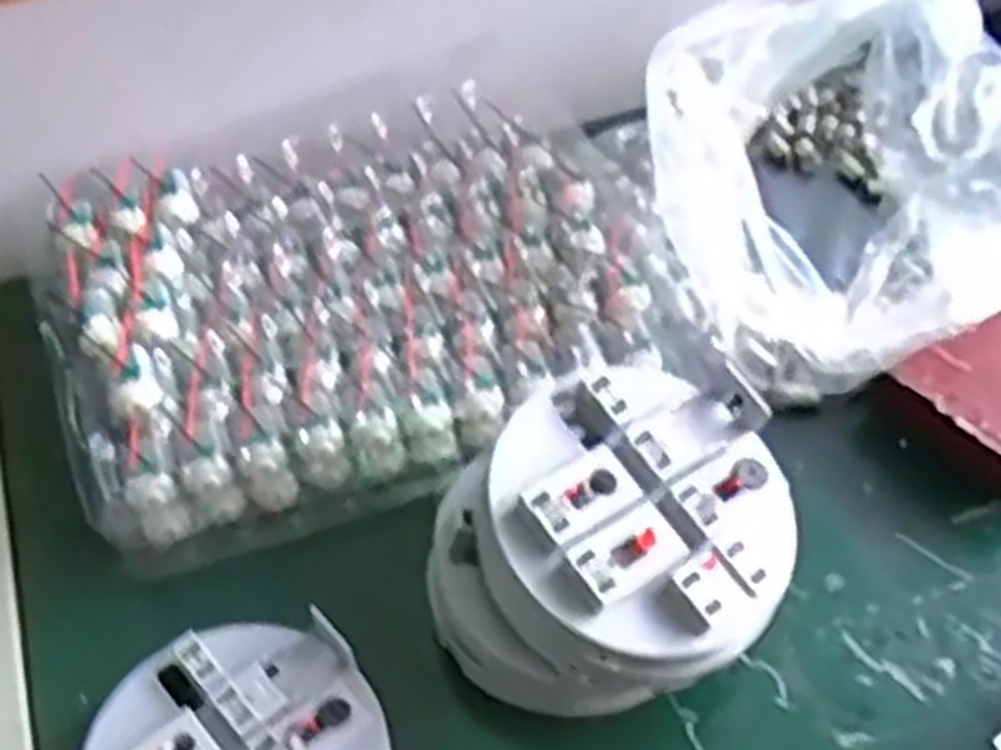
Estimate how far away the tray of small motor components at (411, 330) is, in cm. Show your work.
Endpoints: (54, 397), (655, 217)
True size ≈ 27.8 cm
Apparent size = √((655 − 54)² + (397 − 217)²) = 627 px
Focal length ≈ 1160 px
Depth = focal length × true size / apparent size = 1160 × 27.8 / 627 = 51.4 cm
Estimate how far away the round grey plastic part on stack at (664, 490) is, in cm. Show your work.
Endpoints: (490, 519), (796, 519)
True size ≈ 10.1 cm
Apparent size = 796 − 490 = 306 px
Depth = focal length × true size / apparent size = 1160 × 10.1 / 306 = 38.3 cm
